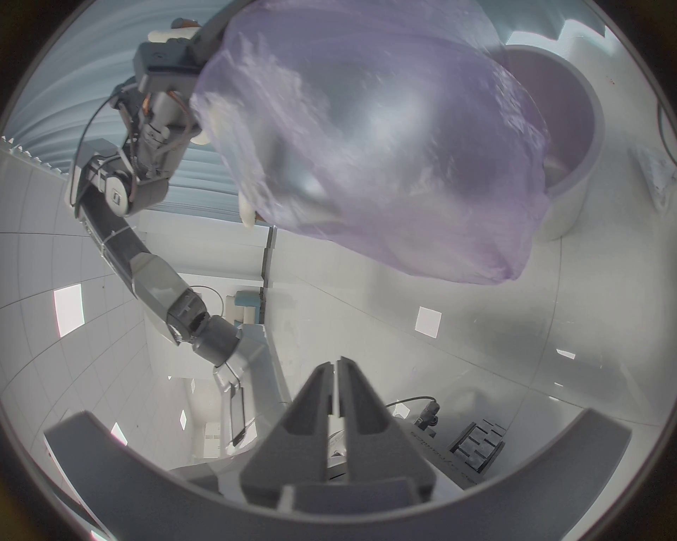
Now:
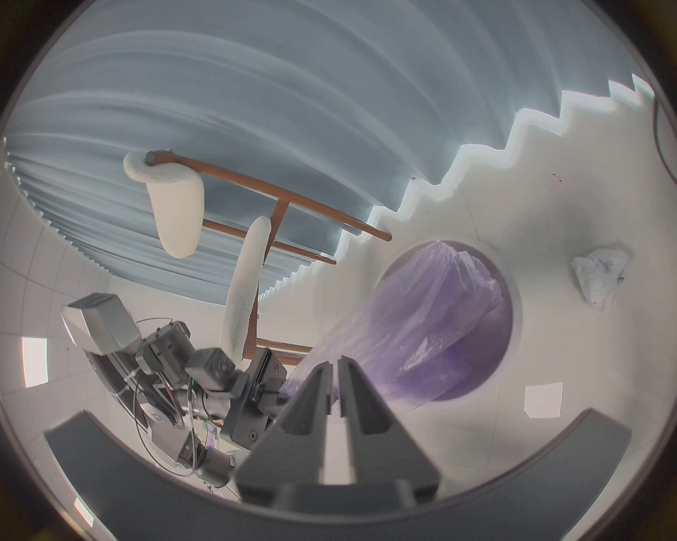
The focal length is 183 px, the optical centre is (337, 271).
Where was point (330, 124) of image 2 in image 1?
out of view
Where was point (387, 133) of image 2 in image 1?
out of view
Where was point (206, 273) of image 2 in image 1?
[233, 184]
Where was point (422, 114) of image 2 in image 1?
out of view
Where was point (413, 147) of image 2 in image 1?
out of view
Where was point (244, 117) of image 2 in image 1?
out of view
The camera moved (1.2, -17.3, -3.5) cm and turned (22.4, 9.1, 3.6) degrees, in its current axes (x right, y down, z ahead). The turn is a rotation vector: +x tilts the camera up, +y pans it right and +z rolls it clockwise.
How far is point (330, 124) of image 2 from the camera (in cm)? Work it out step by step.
Match in image 1: out of view, so can't triangulate
Depth by eye ≈ 40.4 cm
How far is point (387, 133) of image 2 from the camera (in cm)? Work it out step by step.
Match in image 1: out of view, so can't triangulate
Depth by eye ≈ 34.8 cm
